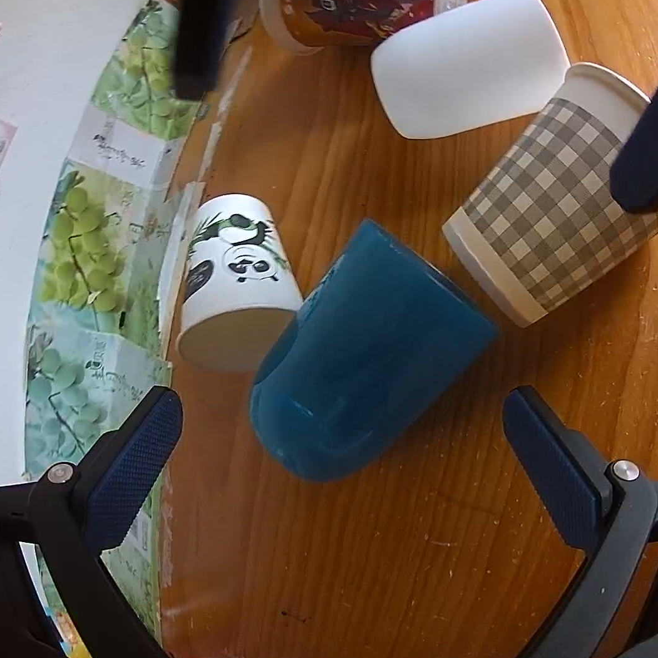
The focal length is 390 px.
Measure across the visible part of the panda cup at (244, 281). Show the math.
Physical size ≈ 10.2 cm
Endpoints: (229, 371), (258, 198)
Apparent size = √((258 - 229)² + (371 - 198)²) = 175 px
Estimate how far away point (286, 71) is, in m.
0.282
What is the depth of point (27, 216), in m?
0.250
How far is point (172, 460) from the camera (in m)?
0.261
